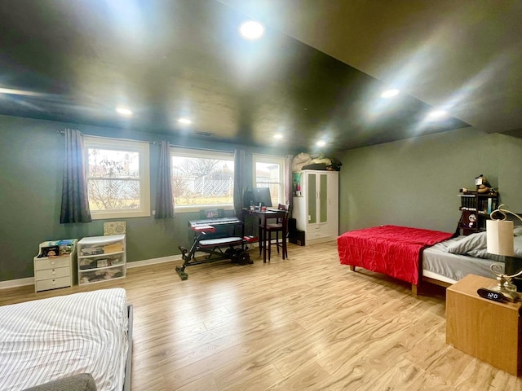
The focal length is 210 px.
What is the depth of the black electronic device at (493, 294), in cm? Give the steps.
Edge pixels: (476, 291), (509, 300)
Actual size: about 27.0 cm
Apparent size = sqrt((509 - 476)^2 + (300 - 291)^2) = 34 px
Depth = focal length * actual size / apparent size = 210 * 27.0 / 34 = 166.8 cm
